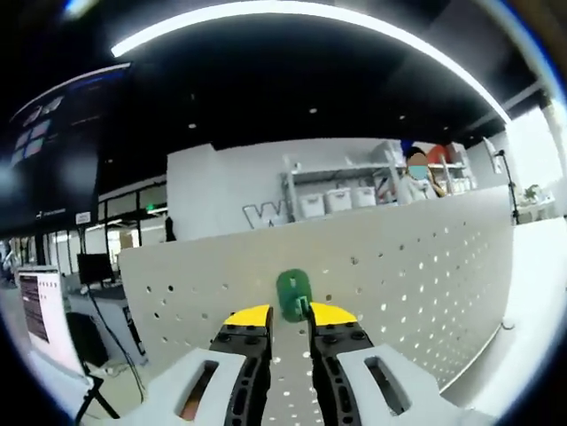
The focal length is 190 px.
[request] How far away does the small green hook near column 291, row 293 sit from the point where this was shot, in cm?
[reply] About 13.4 cm
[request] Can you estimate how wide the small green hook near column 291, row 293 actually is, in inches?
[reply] About 1.0 in
